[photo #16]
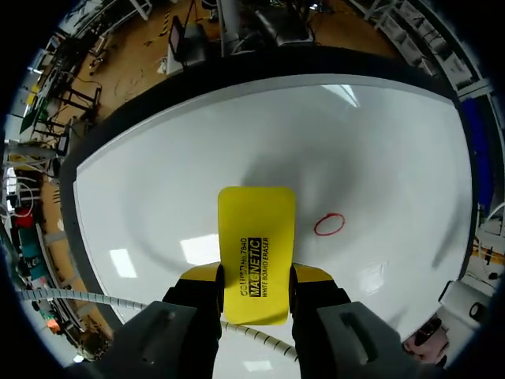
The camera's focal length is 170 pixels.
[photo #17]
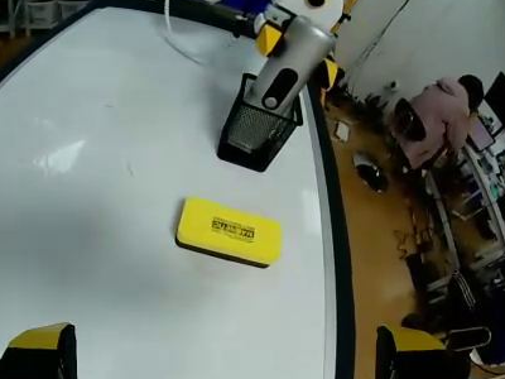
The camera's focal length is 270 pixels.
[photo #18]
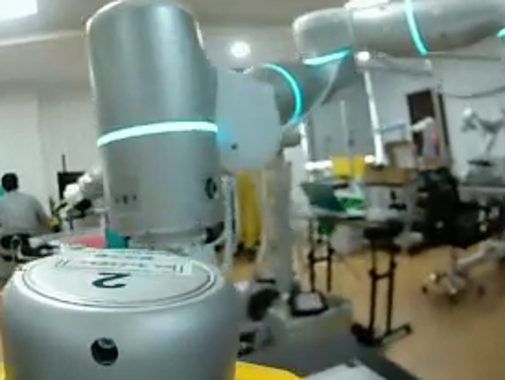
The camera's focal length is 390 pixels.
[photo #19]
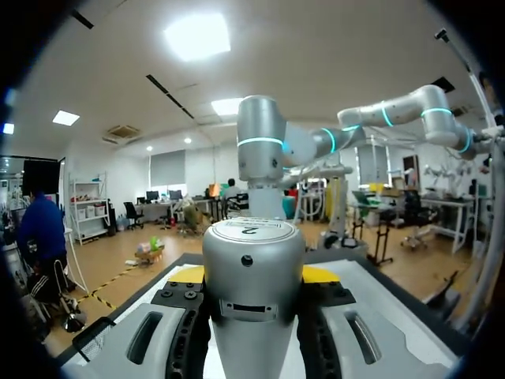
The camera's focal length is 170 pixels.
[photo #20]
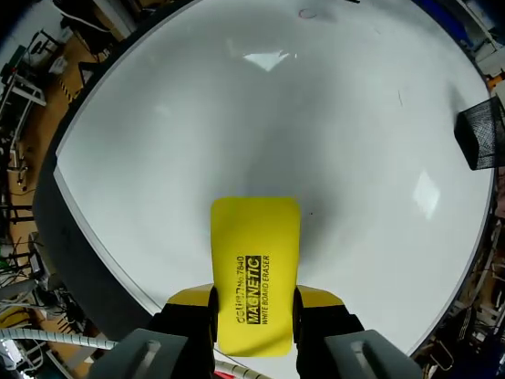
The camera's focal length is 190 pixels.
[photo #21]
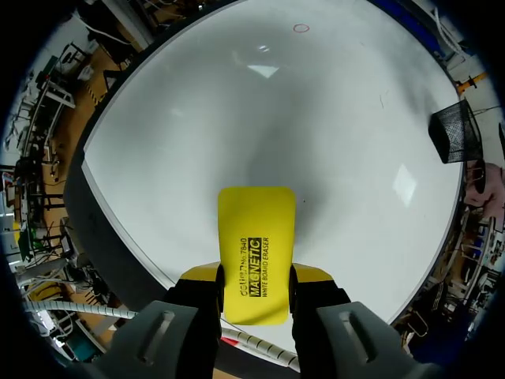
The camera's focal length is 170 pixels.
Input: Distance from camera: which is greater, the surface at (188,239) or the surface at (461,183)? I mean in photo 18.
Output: My answer is the surface at (461,183).
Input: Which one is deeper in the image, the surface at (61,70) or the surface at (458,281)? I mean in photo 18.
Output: The surface at (61,70) lies farther out.
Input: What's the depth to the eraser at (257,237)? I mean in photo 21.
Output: Its depth is about 94 mm.
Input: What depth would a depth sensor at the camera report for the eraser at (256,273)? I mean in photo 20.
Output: That's 96 mm.
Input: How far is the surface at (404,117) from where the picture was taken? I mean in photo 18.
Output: I'd estimate 5193 mm.
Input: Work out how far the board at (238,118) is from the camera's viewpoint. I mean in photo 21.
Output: Its depth is about 150 mm.
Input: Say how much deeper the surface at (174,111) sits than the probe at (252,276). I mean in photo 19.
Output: It's 2652 mm farther away.
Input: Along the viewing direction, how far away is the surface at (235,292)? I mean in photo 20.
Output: The camera is 95 mm from the surface at (235,292).
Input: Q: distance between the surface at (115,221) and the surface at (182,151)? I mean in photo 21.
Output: Around 131 mm.
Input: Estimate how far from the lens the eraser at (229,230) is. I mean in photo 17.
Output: 268 mm from the camera.
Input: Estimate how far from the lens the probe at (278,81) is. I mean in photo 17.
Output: Somewhere near 268 mm.
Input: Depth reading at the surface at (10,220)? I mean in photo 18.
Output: That's 3185 mm.
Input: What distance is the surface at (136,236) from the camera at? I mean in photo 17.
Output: 251 mm, roughly.
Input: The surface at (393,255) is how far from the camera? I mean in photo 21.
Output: I'd estimate 146 mm.
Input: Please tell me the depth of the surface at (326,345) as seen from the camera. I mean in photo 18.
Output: Its depth is about 628 mm.
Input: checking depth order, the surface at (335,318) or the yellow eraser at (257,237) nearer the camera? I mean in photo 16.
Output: It's the surface at (335,318).
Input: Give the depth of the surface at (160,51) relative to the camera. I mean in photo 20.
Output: Depth: 168 mm.
